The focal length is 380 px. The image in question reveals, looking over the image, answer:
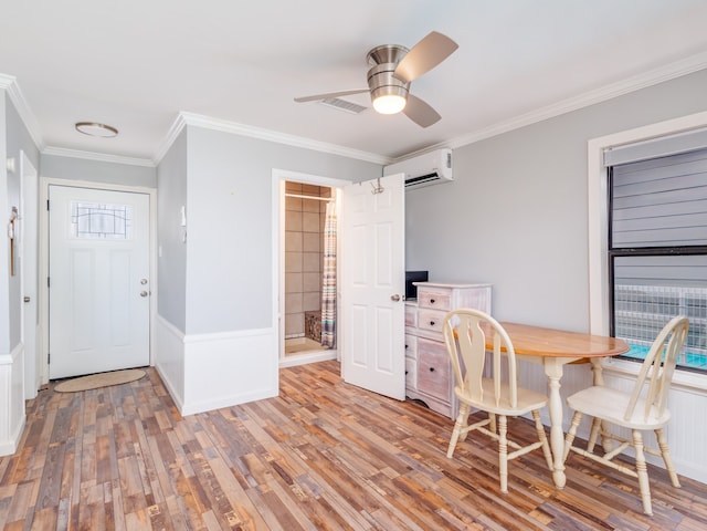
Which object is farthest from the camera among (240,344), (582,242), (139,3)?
(240,344)

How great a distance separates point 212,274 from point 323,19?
2.07m

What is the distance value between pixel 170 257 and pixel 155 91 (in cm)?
156

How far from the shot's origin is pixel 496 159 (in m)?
3.19

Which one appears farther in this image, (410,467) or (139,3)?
(410,467)

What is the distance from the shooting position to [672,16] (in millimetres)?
1777

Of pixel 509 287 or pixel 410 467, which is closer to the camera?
pixel 410 467

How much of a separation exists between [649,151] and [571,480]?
202cm

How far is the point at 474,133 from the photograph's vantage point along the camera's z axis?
3324 mm

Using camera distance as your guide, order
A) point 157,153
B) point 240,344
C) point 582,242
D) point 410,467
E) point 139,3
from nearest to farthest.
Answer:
point 139,3, point 410,467, point 582,242, point 240,344, point 157,153

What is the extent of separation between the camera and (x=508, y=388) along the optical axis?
7.50ft

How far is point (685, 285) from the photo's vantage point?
2285 millimetres

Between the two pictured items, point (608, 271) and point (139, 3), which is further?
point (608, 271)

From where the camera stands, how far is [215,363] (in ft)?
10.2

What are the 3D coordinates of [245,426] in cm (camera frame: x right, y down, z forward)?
(-79, 118, 277)

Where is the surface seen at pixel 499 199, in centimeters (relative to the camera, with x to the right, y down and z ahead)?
(123, -55, 316)

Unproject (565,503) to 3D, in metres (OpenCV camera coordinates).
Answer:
(1.06, 1.19, 1.89)

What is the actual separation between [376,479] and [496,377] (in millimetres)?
874

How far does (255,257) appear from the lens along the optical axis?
10.9 feet

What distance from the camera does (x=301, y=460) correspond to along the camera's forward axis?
2.29 metres

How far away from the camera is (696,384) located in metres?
2.12

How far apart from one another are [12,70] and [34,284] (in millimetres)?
2116

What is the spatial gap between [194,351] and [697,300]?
11.3 feet
